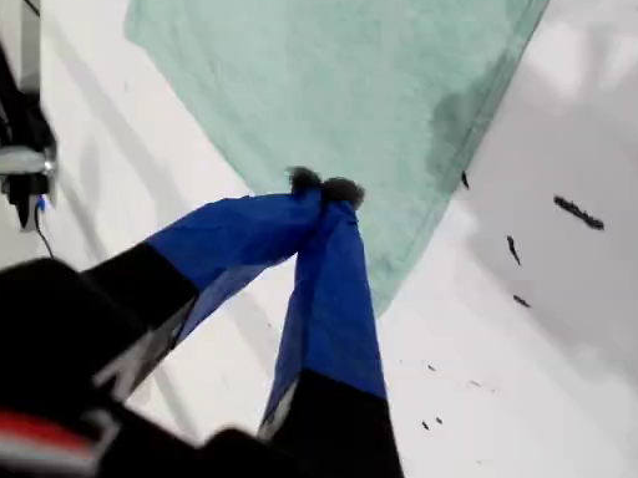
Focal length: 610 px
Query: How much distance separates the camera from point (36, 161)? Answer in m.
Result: 0.652 meters
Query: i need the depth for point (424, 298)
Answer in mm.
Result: 222 millimeters
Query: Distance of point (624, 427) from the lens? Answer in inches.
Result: 6.9 inches
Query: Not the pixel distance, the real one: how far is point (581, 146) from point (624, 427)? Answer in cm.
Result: 8.0 centimeters
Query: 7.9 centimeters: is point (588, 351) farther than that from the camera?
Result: Yes
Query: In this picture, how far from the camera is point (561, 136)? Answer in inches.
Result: 6.6 inches
